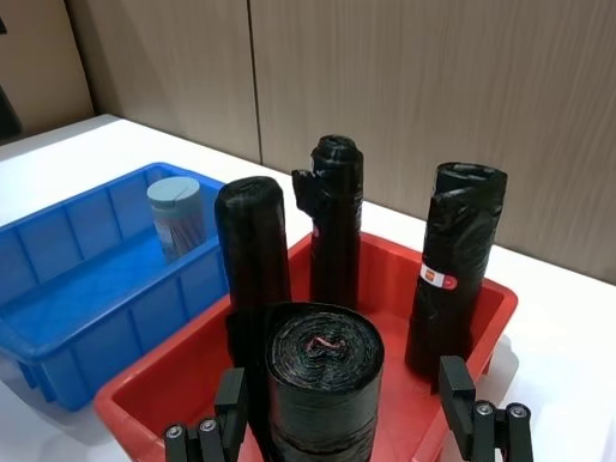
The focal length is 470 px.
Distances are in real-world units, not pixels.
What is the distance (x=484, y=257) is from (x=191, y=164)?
489 millimetres

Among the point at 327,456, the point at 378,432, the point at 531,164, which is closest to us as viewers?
the point at 327,456

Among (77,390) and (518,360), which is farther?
(518,360)

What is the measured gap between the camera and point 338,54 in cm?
52.6

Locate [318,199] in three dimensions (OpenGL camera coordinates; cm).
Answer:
(0.8, 2.4, -35.0)

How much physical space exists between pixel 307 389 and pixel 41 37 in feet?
2.67

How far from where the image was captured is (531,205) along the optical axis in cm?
46.9

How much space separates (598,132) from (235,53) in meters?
0.44

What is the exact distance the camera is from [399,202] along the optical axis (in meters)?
0.57

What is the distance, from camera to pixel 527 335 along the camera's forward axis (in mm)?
400

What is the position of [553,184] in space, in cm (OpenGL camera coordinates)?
(23.8, 4.5, -44.5)

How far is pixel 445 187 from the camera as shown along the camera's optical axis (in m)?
0.29

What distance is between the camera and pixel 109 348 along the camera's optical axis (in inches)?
13.66

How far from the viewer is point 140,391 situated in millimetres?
290

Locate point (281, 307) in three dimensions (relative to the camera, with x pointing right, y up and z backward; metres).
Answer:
(-0.011, -0.032, -0.197)

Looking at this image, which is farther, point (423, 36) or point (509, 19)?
point (423, 36)

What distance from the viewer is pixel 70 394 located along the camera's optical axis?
33.5cm

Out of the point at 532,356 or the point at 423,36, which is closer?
the point at 532,356

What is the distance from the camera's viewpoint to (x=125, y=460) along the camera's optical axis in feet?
1.03

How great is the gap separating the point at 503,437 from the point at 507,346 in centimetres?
28.5

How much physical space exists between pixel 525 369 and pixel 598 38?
0.28 meters

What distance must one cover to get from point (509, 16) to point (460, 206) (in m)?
0.22

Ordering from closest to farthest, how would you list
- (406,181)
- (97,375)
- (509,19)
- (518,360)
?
(97,375) < (518,360) < (509,19) < (406,181)
